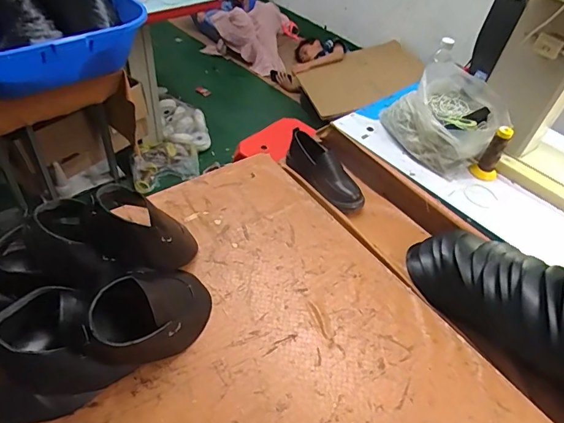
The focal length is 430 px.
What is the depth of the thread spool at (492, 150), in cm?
96.5
